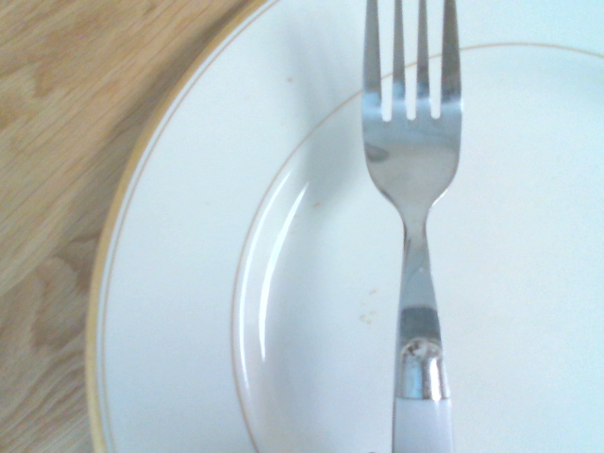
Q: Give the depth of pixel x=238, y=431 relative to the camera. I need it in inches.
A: 7.0 in
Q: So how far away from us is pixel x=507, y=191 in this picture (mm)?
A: 190 mm
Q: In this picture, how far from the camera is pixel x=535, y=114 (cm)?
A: 19.4 cm
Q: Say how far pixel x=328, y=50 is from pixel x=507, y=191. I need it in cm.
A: 7.4 cm
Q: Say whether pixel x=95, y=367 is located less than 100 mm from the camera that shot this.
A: no
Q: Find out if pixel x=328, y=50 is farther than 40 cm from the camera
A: no
